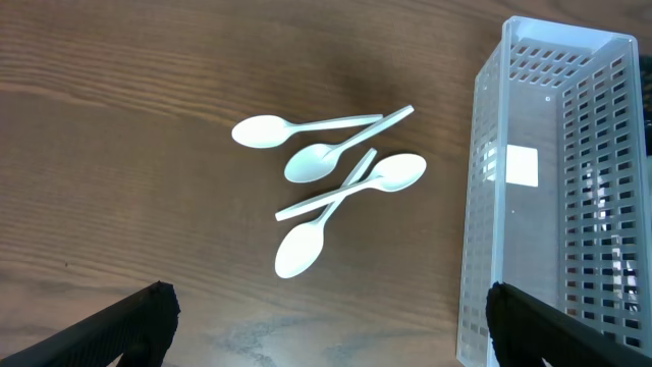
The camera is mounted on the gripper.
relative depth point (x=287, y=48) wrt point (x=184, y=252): 5.8 centimetres
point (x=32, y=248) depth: 33.3 centimetres
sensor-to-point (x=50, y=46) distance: 38.5 centimetres
